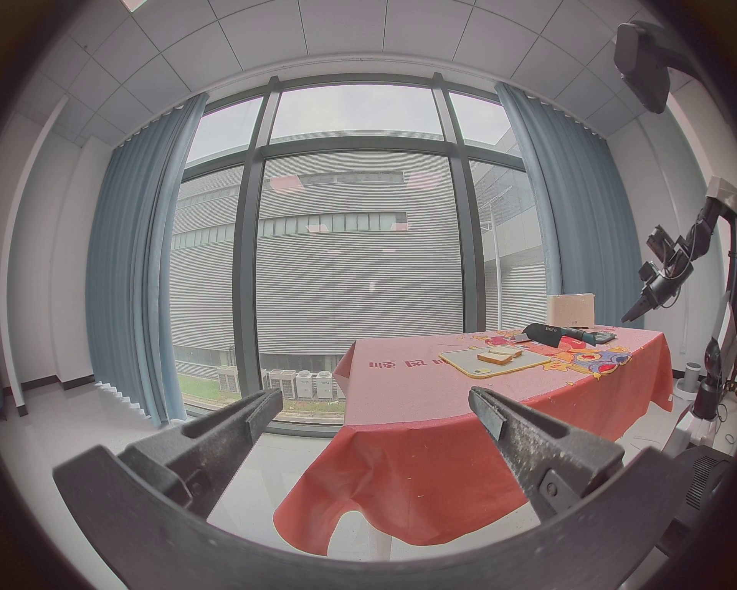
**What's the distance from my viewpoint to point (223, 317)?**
Depth: 118.2 centimeters.

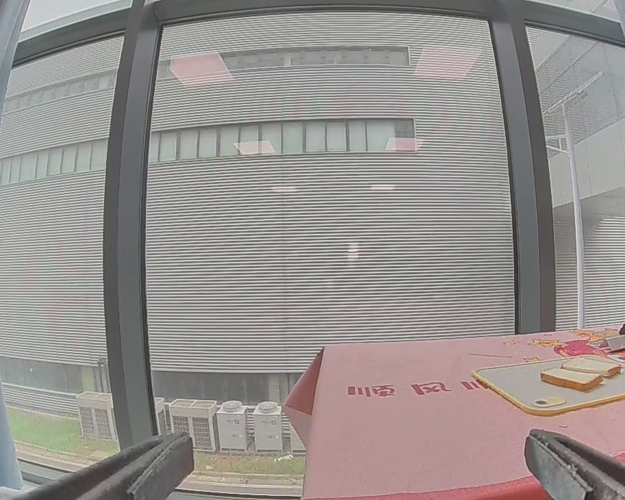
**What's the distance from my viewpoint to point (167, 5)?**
Depth: 129.5 centimeters.

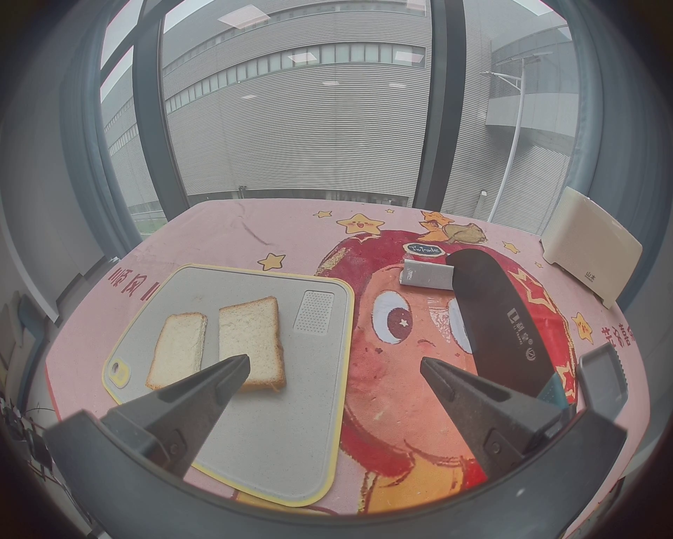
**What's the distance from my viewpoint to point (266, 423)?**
Depth: 9.5 centimeters.

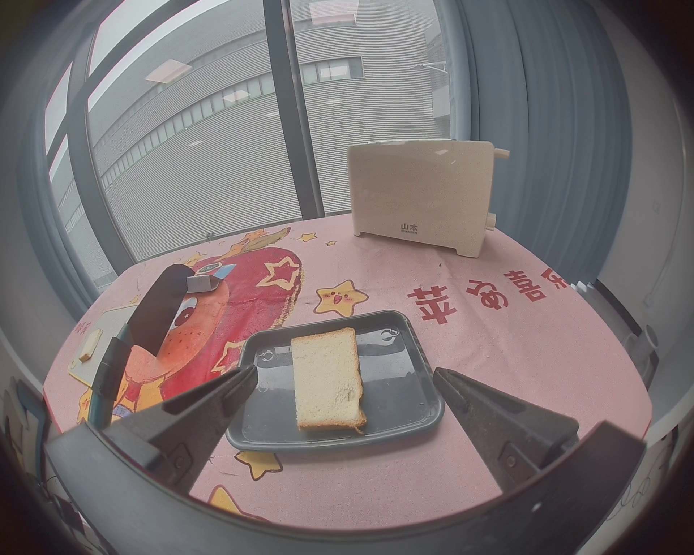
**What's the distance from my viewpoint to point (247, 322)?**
Depth: 20.0 centimeters.

